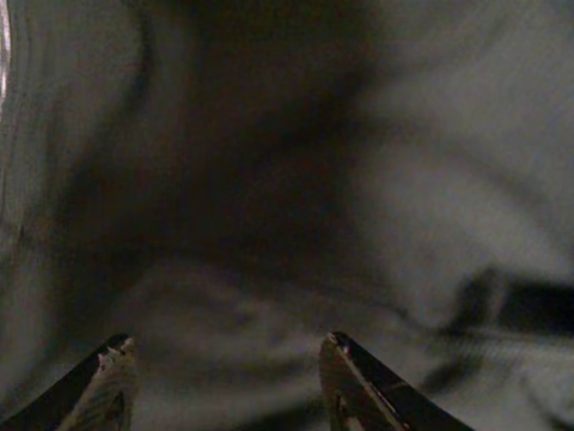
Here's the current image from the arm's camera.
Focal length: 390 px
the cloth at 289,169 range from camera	12.9 cm.
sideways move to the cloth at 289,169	Right 2.0 cm.
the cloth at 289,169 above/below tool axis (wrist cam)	Up 2.9 cm.
